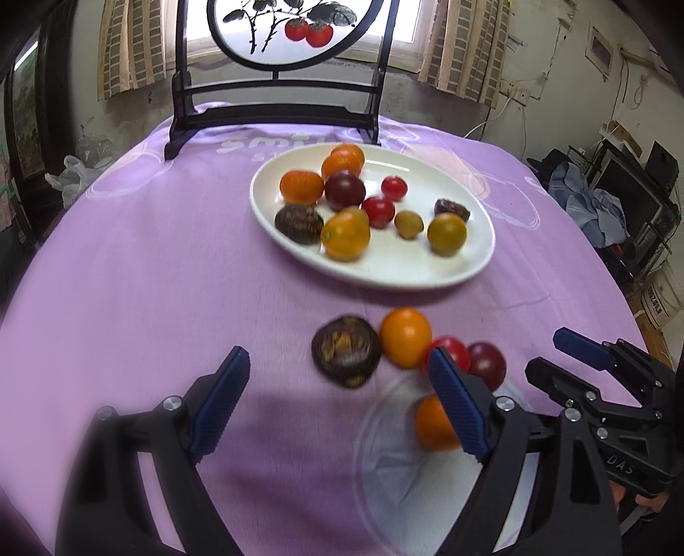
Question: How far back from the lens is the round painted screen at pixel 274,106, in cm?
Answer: 36.9 cm

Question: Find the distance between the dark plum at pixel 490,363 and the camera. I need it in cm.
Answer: 14.1 cm

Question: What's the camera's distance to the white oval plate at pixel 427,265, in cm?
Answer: 22.8 cm

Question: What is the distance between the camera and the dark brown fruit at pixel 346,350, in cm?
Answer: 15.1 cm

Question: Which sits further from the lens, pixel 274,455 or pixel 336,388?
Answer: pixel 336,388

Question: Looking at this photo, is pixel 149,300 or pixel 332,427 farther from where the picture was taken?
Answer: pixel 149,300

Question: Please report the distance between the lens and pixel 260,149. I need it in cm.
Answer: 34.3 cm

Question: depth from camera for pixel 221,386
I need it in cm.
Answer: 8.6 cm

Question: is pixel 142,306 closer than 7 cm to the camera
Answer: no

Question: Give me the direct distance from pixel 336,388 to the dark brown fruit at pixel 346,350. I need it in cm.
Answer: 2.8 cm

